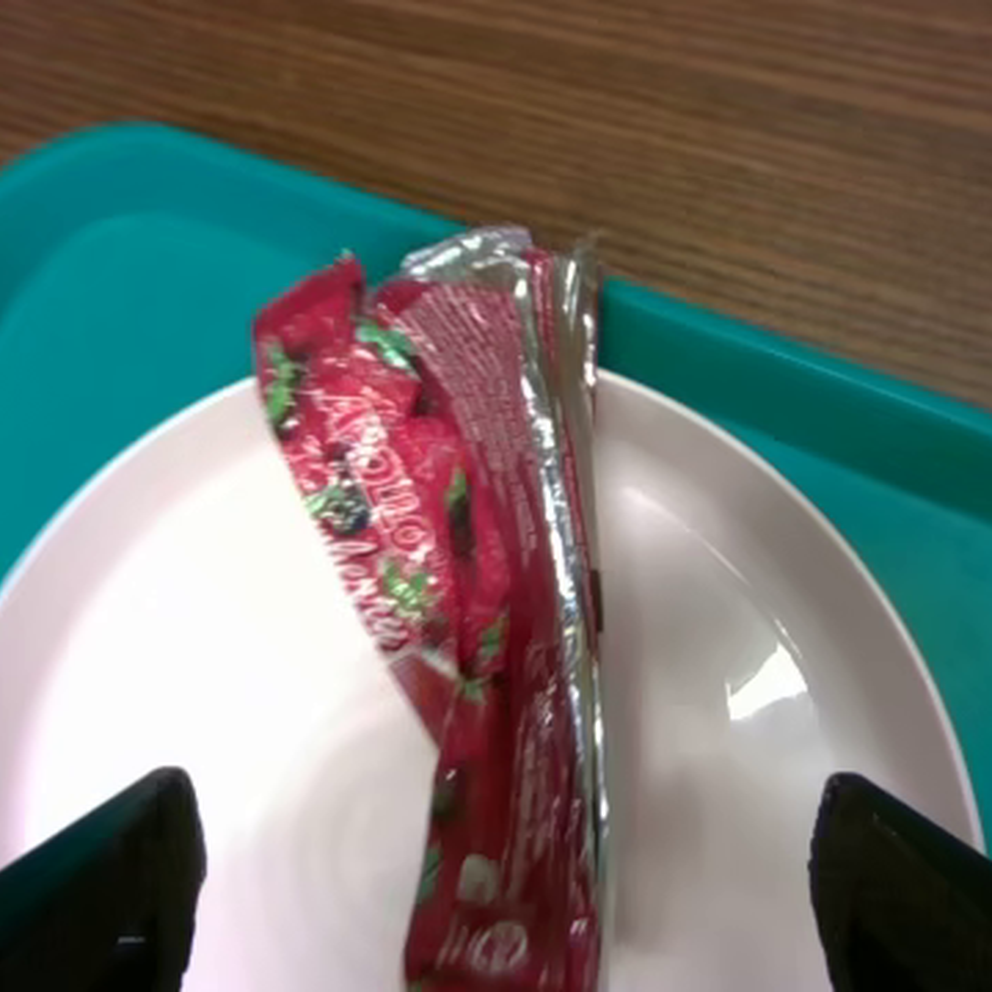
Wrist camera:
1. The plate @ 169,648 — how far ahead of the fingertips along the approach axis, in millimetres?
77
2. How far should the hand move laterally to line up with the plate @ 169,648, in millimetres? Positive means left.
+67
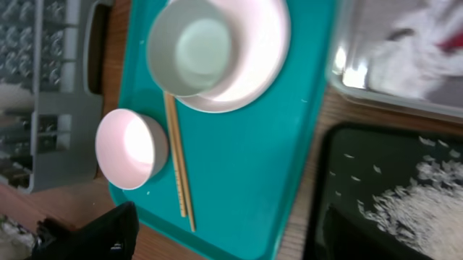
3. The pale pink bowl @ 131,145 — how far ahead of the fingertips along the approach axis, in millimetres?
272
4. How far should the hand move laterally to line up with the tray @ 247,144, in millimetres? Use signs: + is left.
-22
